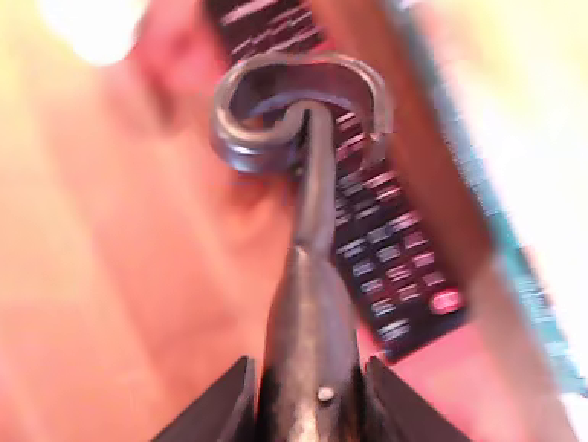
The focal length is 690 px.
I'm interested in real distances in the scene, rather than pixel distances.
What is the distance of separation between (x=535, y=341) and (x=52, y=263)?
0.704 feet

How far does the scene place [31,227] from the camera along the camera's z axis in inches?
11.45

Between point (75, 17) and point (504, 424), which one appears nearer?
point (75, 17)

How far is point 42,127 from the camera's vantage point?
0.298m

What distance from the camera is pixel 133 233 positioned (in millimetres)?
297

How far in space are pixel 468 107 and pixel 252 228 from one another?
137 millimetres

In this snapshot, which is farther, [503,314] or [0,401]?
[503,314]

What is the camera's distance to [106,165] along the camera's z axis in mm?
299

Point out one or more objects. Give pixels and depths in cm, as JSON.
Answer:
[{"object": "opener", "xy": [312, 306], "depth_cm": 12.4}]

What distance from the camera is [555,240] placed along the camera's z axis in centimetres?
17.9

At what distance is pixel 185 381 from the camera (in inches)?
11.43

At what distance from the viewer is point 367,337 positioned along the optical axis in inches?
11.79

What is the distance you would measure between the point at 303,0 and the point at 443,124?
8.5cm

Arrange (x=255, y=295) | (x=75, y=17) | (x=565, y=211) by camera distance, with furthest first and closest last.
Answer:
(x=255, y=295)
(x=75, y=17)
(x=565, y=211)

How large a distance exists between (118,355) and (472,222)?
167mm

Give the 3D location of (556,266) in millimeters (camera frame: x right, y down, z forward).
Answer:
(69, 12, 183)

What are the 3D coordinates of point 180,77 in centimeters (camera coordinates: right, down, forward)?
(-5.0, -6.4, 31.0)

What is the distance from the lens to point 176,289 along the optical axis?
0.296 meters
